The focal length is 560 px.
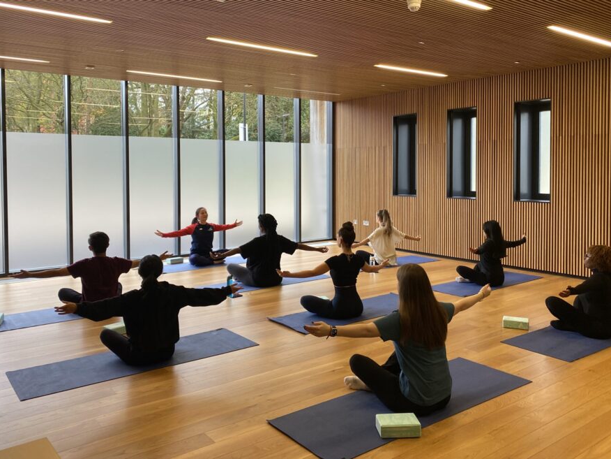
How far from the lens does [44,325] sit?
5.43 metres

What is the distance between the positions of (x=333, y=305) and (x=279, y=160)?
19.2ft

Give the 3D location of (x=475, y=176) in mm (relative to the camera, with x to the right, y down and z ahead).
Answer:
(2806, -876, 9257)

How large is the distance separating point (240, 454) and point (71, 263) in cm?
673

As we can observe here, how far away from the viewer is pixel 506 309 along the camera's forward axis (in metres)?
5.88

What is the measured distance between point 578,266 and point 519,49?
3.02 metres

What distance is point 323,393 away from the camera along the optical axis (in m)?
3.65

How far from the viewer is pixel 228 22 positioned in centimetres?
539

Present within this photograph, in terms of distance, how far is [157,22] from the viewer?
211 inches

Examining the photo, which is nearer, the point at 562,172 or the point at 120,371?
the point at 120,371

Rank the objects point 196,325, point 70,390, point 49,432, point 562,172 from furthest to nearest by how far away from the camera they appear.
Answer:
point 562,172 → point 196,325 → point 70,390 → point 49,432

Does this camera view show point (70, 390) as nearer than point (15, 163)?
Yes

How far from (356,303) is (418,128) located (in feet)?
17.2

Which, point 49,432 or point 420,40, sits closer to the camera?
point 49,432

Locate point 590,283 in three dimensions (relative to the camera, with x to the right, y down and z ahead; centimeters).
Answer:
(233, 44, 458)

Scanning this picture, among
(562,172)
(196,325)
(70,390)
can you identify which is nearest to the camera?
(70,390)

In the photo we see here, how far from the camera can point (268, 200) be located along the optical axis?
425 inches

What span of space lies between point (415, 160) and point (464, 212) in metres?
1.65

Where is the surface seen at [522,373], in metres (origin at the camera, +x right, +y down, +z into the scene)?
(1.54, 1.02, 3.99)

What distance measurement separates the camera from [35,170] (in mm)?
8293

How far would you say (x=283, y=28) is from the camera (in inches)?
221

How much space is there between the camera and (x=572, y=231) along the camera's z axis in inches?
300

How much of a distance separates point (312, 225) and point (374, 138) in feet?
7.14
